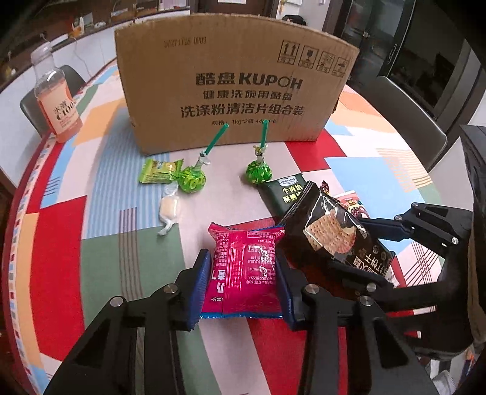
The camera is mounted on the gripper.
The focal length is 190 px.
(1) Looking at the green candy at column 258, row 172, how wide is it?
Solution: 2.4 centimeters
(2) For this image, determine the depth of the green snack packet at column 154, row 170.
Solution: 17.0 centimeters
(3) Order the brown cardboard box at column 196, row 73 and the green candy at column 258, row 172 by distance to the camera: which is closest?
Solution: The brown cardboard box
